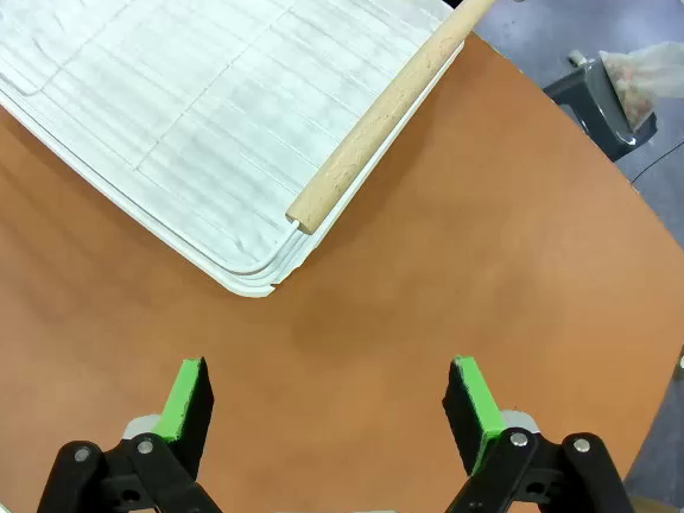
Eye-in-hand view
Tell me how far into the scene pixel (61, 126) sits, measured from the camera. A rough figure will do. Roughly 28 cm from the viewpoint.
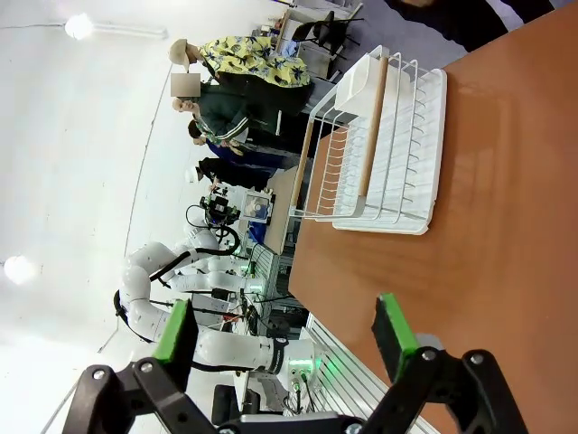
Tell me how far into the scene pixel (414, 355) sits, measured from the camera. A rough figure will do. Roughly 10 cm from the viewpoint.
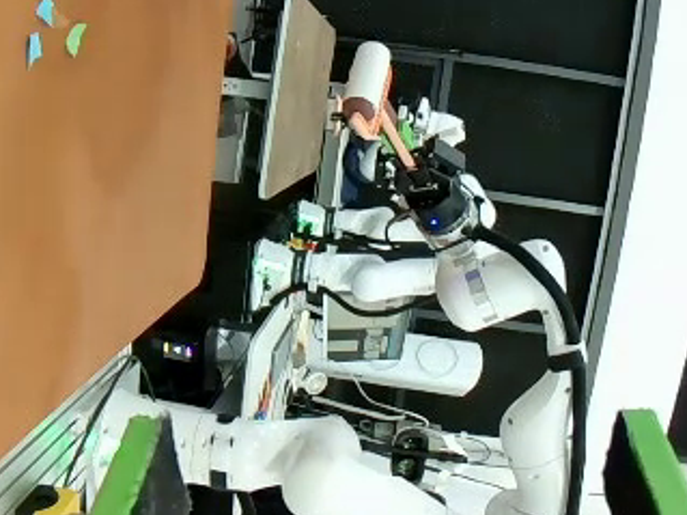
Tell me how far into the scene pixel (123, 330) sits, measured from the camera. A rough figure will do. Roughly 91 cm from the viewpoint.
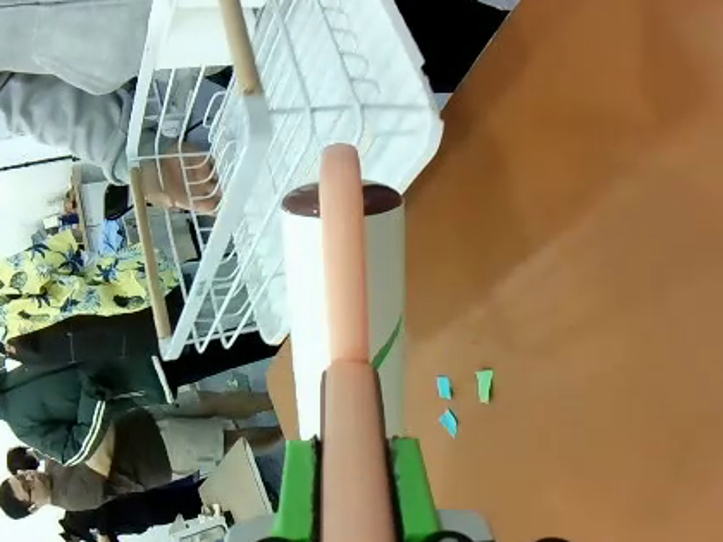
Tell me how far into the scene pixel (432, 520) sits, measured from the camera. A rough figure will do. Roughly 12 cm from the viewpoint.
